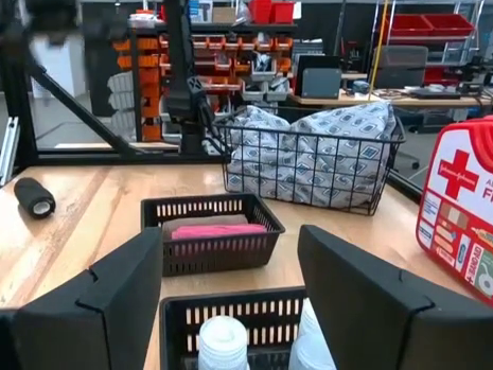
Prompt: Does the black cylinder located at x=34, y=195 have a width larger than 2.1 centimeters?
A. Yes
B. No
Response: A

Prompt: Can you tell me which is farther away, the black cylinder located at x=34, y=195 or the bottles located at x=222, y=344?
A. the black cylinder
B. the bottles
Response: A

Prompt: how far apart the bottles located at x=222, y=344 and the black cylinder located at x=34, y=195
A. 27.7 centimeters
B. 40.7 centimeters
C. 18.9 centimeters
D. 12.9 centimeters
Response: B

